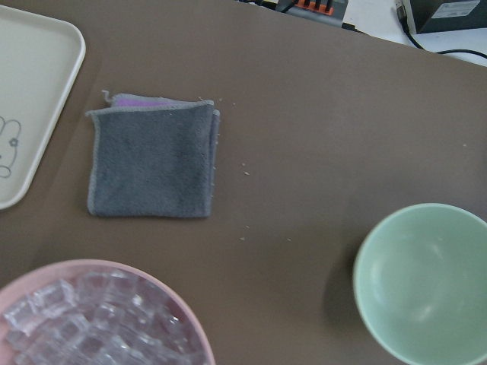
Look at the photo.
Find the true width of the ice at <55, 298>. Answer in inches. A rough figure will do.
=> Approximately 1in.
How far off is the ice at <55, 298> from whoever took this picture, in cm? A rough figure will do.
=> Approximately 28cm.
